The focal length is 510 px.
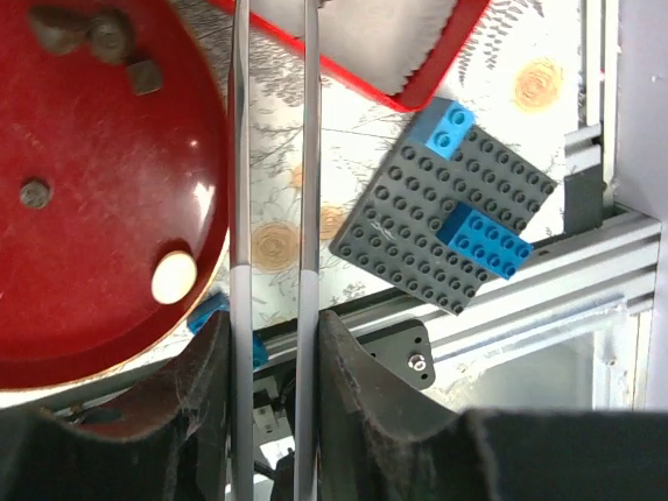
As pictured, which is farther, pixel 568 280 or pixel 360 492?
pixel 568 280

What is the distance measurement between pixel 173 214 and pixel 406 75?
0.176 m

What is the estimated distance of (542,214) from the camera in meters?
0.418

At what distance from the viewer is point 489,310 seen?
0.443 meters

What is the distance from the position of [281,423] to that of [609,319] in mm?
310

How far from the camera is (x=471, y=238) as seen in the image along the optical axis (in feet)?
1.225

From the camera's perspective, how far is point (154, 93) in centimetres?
30.0

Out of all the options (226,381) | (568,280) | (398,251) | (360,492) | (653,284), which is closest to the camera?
(360,492)

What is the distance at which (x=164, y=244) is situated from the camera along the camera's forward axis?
1.113 feet

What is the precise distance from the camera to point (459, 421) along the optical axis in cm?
3.9

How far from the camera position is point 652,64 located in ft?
1.362

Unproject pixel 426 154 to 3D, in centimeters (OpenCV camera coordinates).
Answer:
(6.2, -6.6, 35.9)

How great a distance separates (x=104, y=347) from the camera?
1.158 ft

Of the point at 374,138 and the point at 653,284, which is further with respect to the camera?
the point at 653,284

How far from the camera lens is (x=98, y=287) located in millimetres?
339

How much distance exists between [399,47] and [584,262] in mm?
253

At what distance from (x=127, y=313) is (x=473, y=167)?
0.890 feet

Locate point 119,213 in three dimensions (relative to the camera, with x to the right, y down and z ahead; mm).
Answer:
(-143, -25, 323)

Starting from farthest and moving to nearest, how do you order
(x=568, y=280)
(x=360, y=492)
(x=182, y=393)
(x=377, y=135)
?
(x=568, y=280)
(x=377, y=135)
(x=182, y=393)
(x=360, y=492)

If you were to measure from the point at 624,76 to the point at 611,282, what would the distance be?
17.3 cm

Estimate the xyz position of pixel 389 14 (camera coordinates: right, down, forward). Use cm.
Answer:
(3.4, -14.7, 32.1)

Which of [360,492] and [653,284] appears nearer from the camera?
[360,492]

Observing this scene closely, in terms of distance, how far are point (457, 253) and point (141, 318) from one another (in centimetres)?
24.3
